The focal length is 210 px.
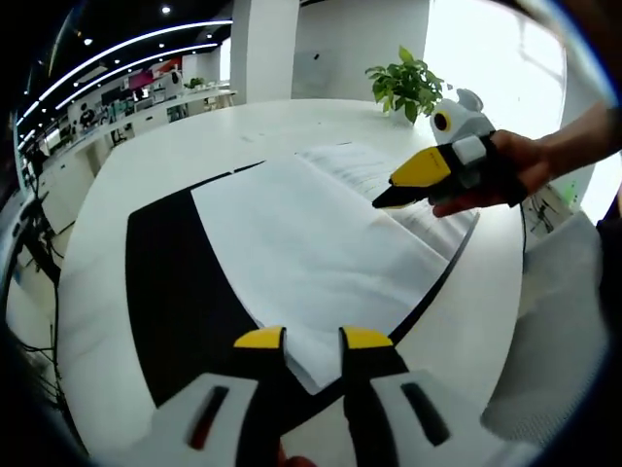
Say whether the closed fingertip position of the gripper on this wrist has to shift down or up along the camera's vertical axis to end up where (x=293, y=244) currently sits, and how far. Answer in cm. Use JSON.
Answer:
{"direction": "up", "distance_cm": 4.8}

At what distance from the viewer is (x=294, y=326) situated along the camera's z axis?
14.0 centimetres

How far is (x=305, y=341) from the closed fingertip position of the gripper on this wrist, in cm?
2.6

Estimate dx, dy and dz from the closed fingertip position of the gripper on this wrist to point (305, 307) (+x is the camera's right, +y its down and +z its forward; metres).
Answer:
(-0.009, -0.001, 0.036)

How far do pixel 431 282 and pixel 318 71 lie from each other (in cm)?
347.9

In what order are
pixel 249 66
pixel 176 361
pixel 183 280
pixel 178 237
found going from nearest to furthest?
pixel 176 361, pixel 183 280, pixel 178 237, pixel 249 66

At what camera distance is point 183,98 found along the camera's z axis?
1761 millimetres

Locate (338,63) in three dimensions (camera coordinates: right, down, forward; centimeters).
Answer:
(37.0, -247.2, 220.5)

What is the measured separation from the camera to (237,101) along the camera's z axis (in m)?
2.326

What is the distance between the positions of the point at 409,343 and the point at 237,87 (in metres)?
3.141

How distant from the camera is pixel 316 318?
5.72 inches

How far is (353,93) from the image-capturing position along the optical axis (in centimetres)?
235.7

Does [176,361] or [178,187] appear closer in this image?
[176,361]

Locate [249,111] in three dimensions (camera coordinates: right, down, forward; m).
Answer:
(-0.258, -0.492, 0.691)

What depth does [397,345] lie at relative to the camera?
0.133 metres

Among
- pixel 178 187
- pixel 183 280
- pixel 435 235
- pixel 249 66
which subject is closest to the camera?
pixel 183 280

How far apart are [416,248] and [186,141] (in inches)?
22.51

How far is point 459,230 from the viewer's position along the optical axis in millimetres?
226

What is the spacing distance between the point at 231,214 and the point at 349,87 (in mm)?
3005

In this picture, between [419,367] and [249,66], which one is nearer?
[419,367]

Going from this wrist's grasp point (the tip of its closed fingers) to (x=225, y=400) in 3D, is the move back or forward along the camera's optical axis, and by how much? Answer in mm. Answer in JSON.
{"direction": "back", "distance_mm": 69}

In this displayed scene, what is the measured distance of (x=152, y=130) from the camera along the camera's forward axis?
0.593m

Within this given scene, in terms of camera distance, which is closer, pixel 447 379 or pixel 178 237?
pixel 447 379

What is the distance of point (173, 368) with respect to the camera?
0.331 ft

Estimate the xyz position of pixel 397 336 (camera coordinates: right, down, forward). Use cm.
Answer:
(6.7, 8.1, 13.8)

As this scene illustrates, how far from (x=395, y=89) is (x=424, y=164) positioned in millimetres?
811

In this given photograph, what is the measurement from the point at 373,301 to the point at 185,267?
0.175m
